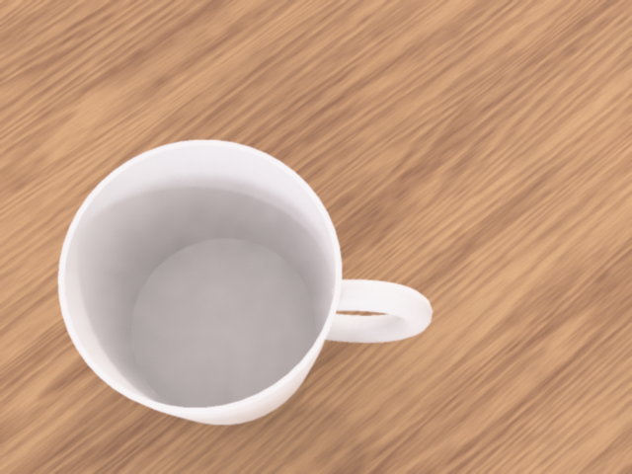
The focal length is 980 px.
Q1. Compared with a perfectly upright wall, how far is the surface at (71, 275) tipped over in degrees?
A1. 3 degrees

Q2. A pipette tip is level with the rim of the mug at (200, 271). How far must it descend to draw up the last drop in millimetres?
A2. 85 millimetres

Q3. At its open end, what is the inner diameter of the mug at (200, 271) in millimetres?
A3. 83 millimetres

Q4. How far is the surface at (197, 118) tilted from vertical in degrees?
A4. 90 degrees

